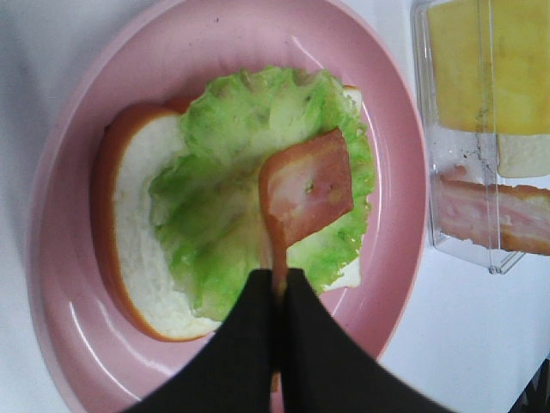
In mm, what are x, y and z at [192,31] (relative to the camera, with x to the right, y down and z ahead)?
(-32, -61, 168)

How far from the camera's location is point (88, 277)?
6.00 inches

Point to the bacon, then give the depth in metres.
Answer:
(308, 184), 0.186 metres

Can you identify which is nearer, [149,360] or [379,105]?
[149,360]

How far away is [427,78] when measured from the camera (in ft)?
0.947

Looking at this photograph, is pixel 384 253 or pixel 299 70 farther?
pixel 384 253

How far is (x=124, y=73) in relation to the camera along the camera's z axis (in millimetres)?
153

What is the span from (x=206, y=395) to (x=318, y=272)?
14.9 cm

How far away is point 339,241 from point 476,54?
14.2 cm

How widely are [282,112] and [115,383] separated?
12.6 cm

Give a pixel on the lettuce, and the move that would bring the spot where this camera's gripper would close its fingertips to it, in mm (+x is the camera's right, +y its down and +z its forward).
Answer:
[224, 172], offset (-19, -37, 41)

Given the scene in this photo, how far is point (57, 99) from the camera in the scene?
5.99 inches

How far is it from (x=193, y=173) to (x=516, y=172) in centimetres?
30.9

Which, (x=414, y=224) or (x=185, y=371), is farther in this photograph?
(x=414, y=224)

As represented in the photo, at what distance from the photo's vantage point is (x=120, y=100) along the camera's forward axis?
6.14 inches

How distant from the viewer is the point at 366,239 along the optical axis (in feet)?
0.842

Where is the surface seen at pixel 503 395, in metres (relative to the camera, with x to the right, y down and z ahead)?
(0.244, 0.221, 0.455)

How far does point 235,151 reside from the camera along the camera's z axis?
0.167 metres

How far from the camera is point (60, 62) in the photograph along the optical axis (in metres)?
0.152
